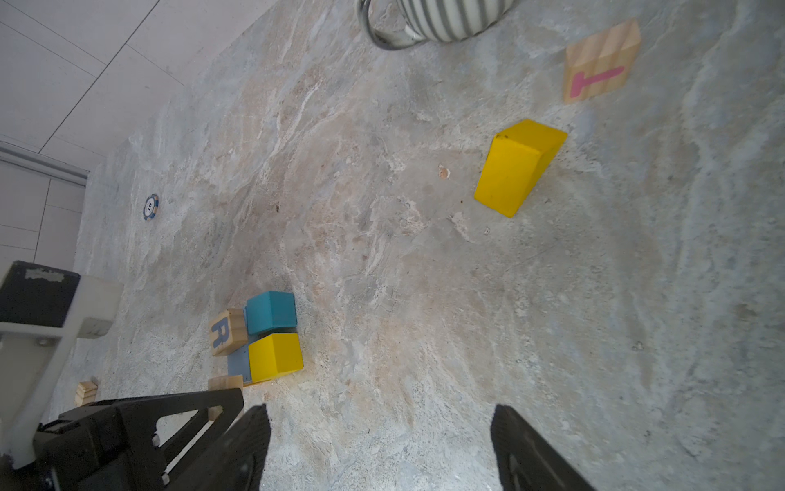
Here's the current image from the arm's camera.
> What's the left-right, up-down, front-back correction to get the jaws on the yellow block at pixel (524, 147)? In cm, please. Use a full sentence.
From the current fingertip position, the yellow block at pixel (524, 147) is reached by moving 8.5 cm to the right, 7.3 cm up and 10.3 cm forward.
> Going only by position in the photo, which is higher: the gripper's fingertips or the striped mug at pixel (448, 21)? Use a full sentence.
In the photo, the striped mug at pixel (448, 21) appears higher than the gripper's fingertips.
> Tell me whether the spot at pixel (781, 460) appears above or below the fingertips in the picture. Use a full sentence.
In the picture, the spot at pixel (781, 460) is below the fingertips.
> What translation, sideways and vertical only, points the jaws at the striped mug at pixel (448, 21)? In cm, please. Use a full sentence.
To point right at the striped mug at pixel (448, 21), I need to shift 5.0 cm to the right and 14.1 cm up.
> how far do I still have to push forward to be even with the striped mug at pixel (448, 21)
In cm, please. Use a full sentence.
Along the tool axis, the striped mug at pixel (448, 21) sits beyond the tool tip by 17.3 cm.
